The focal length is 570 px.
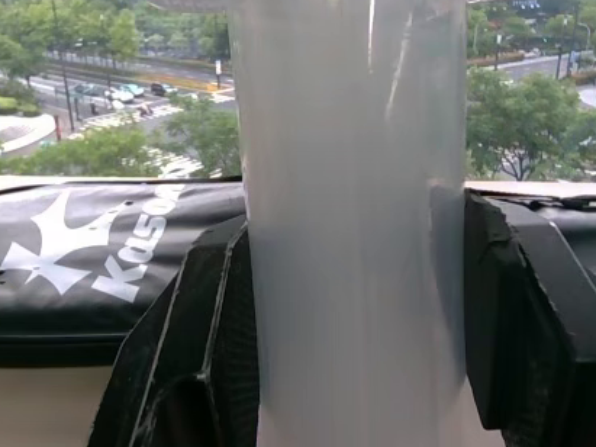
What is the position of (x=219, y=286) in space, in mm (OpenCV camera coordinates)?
(-10, 8, 76)

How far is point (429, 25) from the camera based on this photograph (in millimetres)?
78

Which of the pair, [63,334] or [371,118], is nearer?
[371,118]

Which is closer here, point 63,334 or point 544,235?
point 544,235

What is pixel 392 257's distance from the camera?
83 millimetres

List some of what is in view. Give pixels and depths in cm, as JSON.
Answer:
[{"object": "syringe", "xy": [353, 209], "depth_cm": 8.1}]

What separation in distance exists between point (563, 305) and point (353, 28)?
4.2 centimetres

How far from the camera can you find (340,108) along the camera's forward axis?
0.078 metres

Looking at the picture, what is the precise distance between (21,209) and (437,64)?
365 millimetres

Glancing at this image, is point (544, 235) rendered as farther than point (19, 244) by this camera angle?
No

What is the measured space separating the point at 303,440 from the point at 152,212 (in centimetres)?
31.6

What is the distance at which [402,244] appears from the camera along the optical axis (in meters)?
0.083

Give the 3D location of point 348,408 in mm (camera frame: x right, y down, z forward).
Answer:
(7, 28, 89)

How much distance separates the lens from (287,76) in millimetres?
79

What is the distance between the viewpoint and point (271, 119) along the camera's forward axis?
8.2cm

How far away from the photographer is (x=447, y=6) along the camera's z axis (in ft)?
0.257

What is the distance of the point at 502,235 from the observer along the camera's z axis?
7.8 centimetres

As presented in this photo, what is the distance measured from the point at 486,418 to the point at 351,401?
0.019 meters
